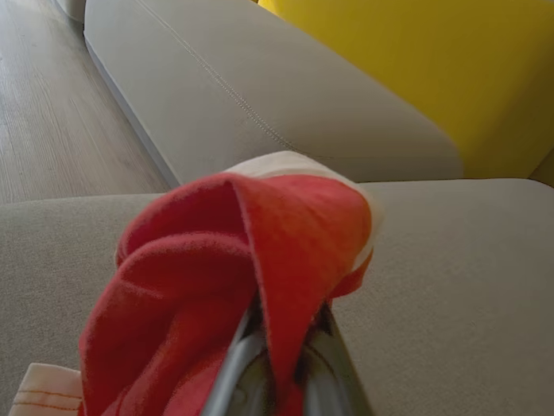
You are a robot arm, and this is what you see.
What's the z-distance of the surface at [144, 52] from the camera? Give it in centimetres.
Approx. 89.8 cm
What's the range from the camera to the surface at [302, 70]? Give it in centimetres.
Approx. 75.3 cm
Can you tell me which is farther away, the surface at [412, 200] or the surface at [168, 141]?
The surface at [168, 141]
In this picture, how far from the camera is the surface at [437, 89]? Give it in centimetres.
Approx. 88.5 cm
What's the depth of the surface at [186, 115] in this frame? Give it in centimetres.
Approx. 75.3 cm
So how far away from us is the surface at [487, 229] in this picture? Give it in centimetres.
Approx. 44.5 cm
